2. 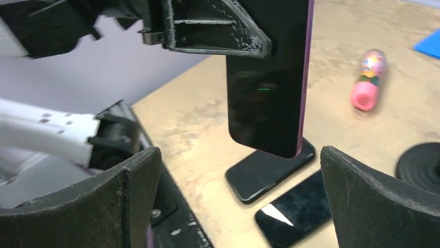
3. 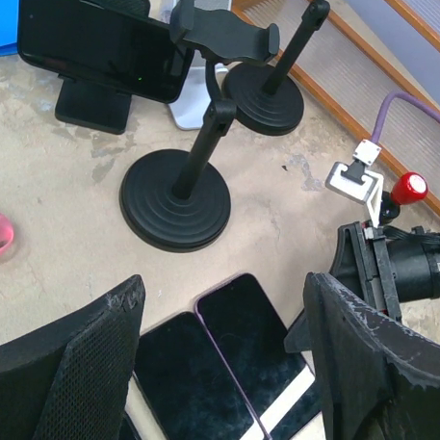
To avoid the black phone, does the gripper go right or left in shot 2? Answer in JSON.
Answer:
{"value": "left"}
